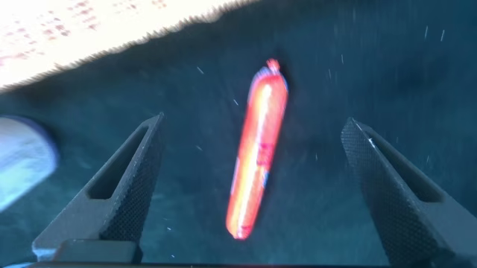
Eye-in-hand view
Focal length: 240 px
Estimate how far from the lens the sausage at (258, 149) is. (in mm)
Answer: 196 mm
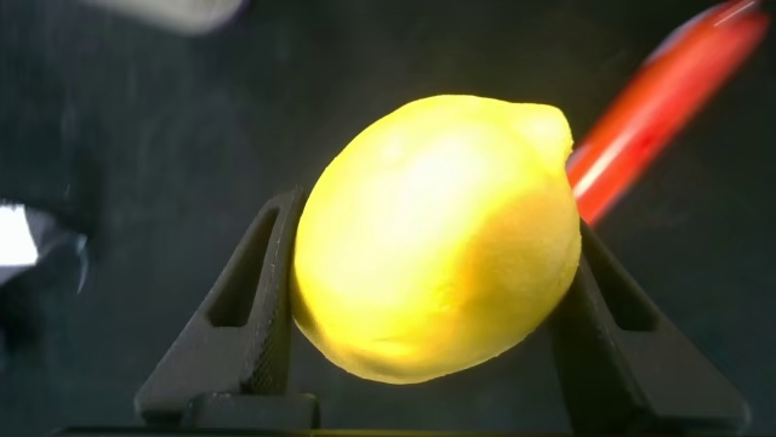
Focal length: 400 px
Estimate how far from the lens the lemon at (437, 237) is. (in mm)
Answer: 71 mm
